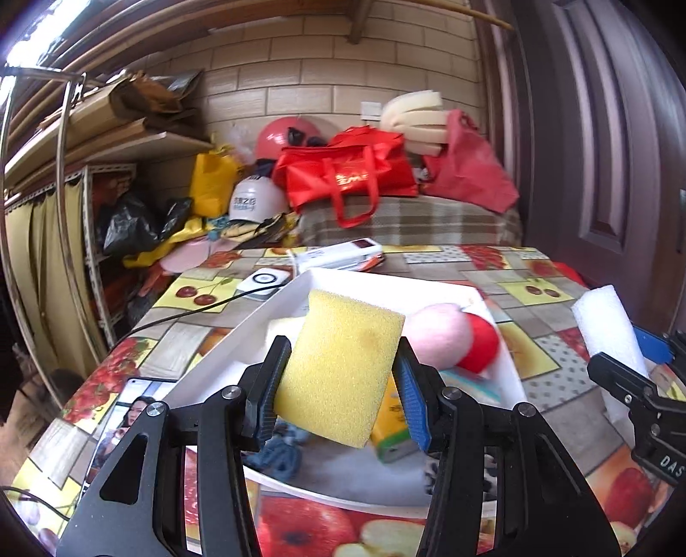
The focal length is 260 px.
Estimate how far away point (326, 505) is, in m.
0.116
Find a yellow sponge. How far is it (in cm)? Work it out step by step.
Position in the image: (339, 369)
Edge pixels: (292, 352), (387, 384)
Apparent span = √((387 - 292)² + (384 - 352)²) = 100 px
Physical span ≈ 3.7 cm
Distance = focal length · physical span / apparent span = 260 · 3.7 / 100 = 9.6 cm
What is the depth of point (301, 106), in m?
0.884
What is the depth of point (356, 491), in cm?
12.5
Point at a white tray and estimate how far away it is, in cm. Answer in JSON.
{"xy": [365, 281], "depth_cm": 37.0}
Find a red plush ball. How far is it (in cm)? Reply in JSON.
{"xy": [482, 349], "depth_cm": 20.6}
